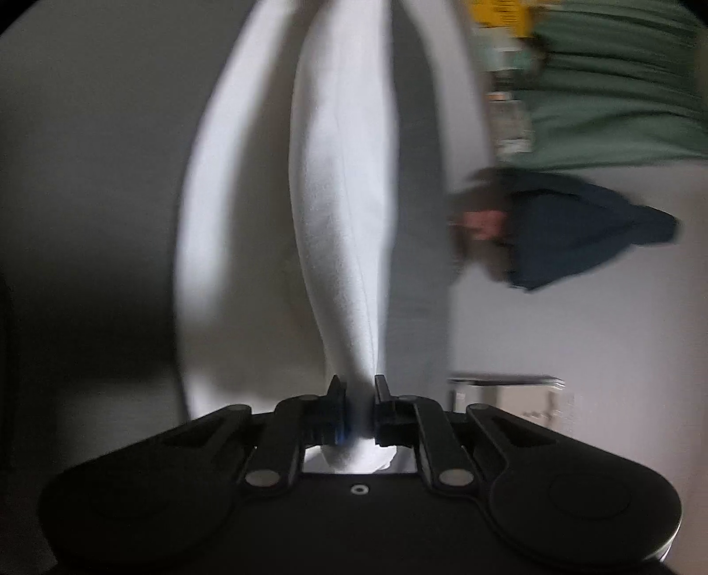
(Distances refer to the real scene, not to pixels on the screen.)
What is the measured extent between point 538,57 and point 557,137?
0.42 metres

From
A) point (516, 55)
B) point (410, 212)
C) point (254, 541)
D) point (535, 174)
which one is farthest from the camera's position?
point (535, 174)

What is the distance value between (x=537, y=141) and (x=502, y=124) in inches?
7.09

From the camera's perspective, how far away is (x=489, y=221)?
137.6 cm

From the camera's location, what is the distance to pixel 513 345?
1649 mm

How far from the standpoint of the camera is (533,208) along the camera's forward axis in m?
1.23

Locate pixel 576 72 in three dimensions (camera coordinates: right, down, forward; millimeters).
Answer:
(1038, -1134, 1024)

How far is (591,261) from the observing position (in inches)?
47.47

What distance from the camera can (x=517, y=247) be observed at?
1.32 metres

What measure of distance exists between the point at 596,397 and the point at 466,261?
1.09 metres

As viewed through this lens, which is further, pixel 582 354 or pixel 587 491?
pixel 582 354

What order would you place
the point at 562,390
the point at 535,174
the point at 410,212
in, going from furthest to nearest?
the point at 562,390 > the point at 535,174 > the point at 410,212

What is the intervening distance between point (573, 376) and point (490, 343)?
521 mm

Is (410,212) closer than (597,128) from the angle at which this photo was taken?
Yes

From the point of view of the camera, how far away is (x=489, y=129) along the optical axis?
41.69 inches

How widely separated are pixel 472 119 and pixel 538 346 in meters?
1.20

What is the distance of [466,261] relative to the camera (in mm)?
1751

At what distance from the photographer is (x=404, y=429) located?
0.09 metres

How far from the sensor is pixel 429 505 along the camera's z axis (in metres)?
0.05

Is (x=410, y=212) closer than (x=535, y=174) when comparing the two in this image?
Yes

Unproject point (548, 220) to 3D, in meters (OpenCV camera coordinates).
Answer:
(0.797, -0.375, 1.214)

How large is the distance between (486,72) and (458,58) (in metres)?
0.10

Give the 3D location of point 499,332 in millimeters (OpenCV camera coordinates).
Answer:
(752, 131, 1680)
